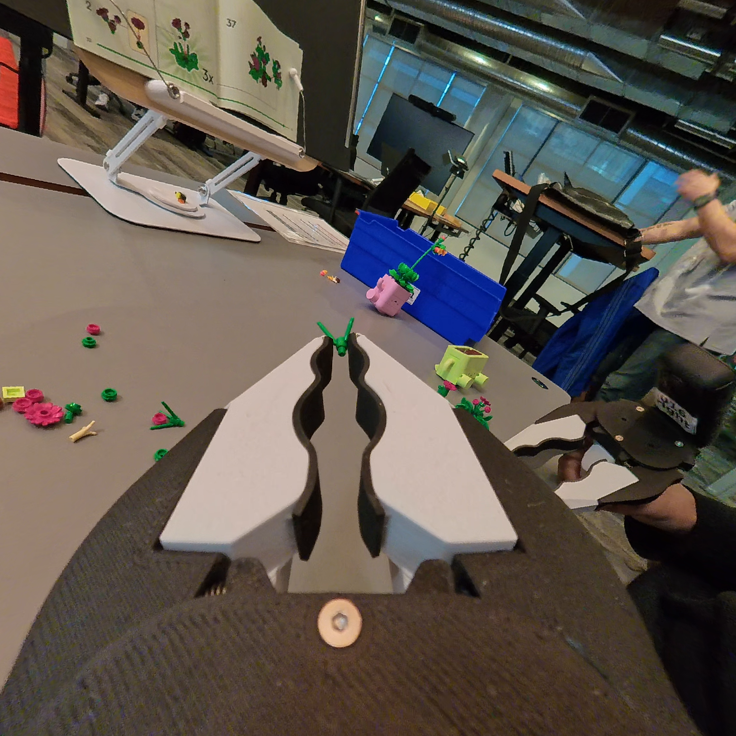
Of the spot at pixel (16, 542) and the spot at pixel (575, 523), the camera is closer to the spot at pixel (575, 523).
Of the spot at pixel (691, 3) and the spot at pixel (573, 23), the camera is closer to the spot at pixel (691, 3).
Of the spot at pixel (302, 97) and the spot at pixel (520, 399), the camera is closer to the spot at pixel (302, 97).
